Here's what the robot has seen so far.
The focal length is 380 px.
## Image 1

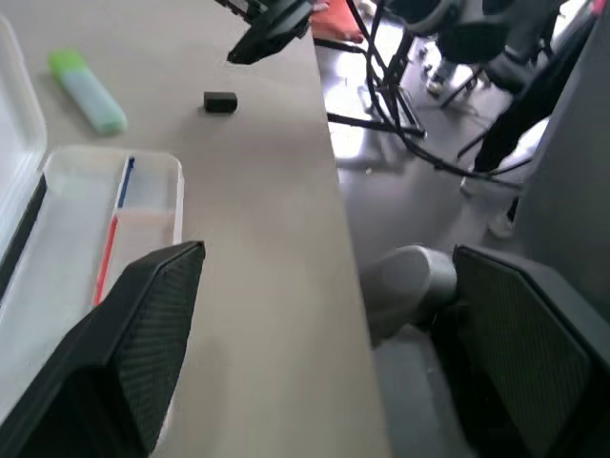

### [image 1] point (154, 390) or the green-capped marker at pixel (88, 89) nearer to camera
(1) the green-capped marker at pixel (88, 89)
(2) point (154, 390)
(2) point (154, 390)

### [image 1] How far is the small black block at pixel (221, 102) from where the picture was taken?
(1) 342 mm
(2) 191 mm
(1) 342 mm

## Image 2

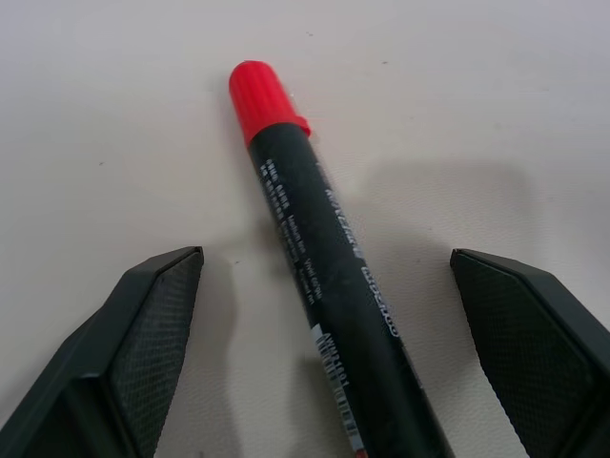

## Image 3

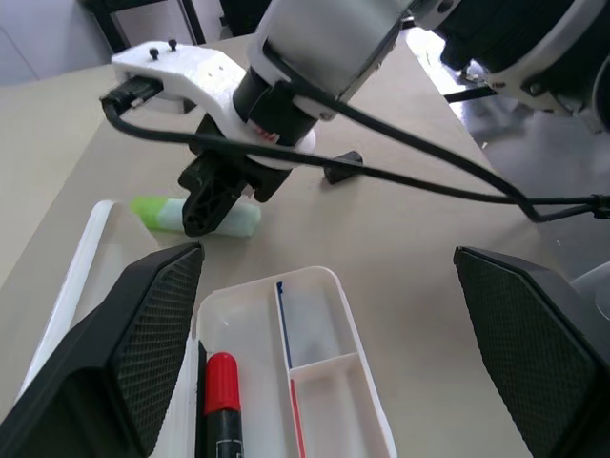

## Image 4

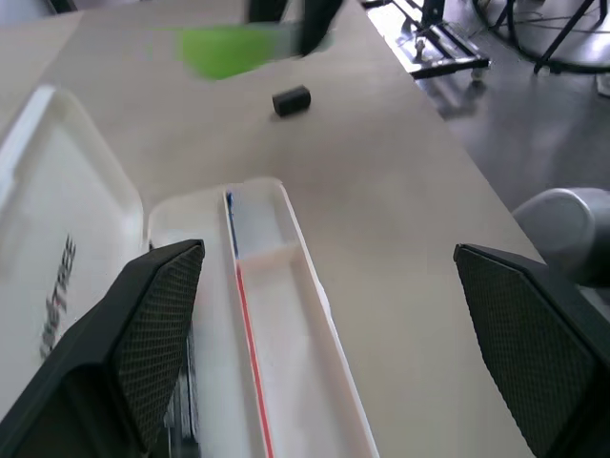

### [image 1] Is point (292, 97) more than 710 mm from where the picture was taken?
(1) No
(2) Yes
(1) No

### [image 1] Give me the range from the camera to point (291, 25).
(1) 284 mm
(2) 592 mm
(1) 284 mm

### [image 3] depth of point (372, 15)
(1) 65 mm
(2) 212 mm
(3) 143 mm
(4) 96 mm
(3) 143 mm

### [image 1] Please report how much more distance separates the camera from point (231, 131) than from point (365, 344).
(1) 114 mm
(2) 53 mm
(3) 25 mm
(1) 114 mm

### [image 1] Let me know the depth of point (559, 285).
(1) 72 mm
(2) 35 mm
(1) 72 mm

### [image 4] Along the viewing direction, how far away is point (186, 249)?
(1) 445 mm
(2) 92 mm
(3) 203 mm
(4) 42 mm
(2) 92 mm

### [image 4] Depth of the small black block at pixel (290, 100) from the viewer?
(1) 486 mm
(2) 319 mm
(2) 319 mm

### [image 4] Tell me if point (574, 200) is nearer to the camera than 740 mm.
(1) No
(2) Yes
(2) Yes

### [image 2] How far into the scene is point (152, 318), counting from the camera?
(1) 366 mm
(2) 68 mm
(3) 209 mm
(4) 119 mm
(2) 68 mm

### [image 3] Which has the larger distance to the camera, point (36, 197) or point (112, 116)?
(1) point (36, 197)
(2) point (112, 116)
(1) point (36, 197)

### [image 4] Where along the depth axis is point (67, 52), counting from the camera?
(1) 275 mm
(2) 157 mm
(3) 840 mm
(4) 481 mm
(4) 481 mm

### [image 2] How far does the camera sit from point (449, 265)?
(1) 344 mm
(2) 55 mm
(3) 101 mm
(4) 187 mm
(3) 101 mm

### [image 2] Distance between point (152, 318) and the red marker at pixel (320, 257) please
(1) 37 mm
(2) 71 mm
(1) 37 mm

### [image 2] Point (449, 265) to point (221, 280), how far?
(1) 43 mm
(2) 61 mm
(2) 61 mm

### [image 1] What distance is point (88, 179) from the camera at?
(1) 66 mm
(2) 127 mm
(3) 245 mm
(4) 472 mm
(3) 245 mm

